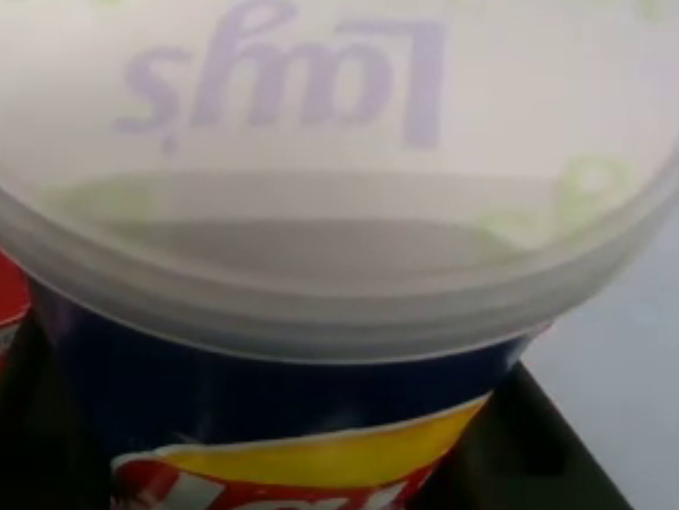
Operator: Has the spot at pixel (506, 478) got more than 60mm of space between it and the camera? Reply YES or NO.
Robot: YES
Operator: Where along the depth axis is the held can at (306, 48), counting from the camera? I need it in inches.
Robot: 2.3
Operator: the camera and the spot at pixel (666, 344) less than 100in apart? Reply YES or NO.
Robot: YES
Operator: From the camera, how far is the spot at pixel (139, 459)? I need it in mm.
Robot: 74
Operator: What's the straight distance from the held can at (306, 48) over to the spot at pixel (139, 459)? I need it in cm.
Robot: 4.2
